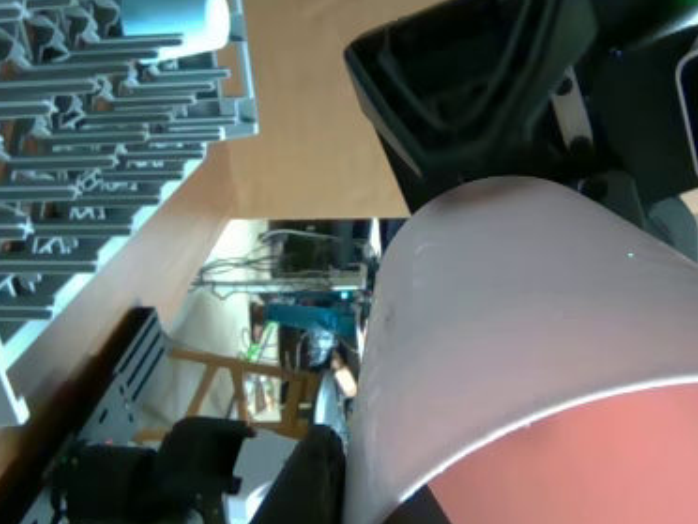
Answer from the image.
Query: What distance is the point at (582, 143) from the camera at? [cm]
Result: 19.0 cm
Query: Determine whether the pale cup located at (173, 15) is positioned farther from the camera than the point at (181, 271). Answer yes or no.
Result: no
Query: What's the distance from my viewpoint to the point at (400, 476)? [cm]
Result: 6.5 cm
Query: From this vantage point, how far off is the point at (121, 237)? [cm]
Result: 47.1 cm
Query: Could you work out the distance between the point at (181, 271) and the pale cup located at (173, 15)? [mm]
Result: 316 mm
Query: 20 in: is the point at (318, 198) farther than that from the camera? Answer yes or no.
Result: yes
